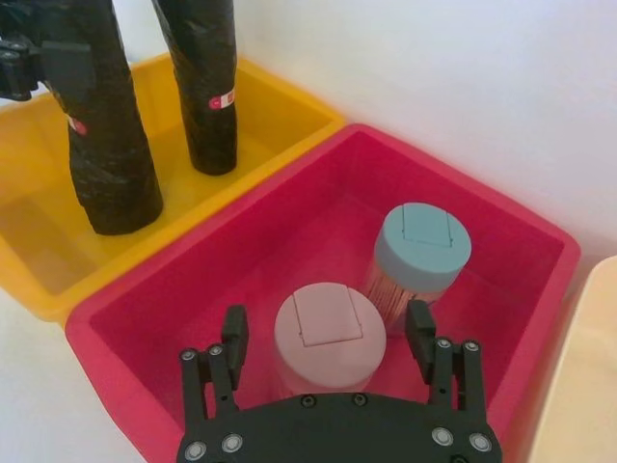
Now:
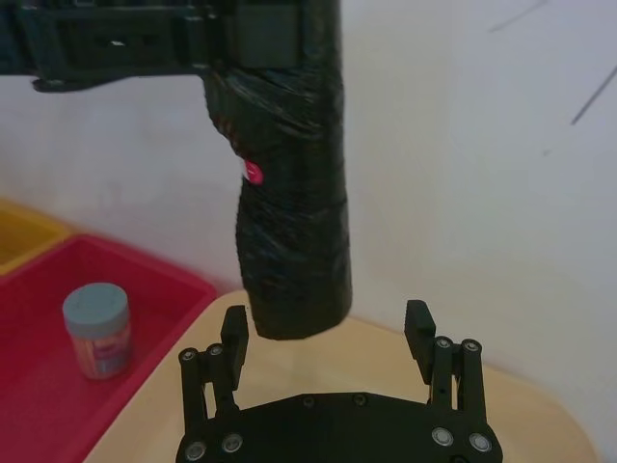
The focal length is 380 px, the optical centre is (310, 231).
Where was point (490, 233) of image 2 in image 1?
out of view
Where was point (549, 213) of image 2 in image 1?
out of view
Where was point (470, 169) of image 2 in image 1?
out of view
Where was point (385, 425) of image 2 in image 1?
on the gripper
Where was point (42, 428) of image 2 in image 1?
hidden
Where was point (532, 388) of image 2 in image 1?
out of view
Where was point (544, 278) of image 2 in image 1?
out of view
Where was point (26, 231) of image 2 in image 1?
[282, 119]
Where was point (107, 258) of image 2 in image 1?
[393, 168]
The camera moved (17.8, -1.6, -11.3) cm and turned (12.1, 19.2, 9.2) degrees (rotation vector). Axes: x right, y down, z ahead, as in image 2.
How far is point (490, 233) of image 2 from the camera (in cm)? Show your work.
Match in image 1: out of view, so can't triangulate
Estimated depth ≈ 29.3 cm
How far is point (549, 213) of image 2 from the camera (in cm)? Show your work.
Match in image 1: out of view, so can't triangulate
Estimated depth ≈ 26.9 cm
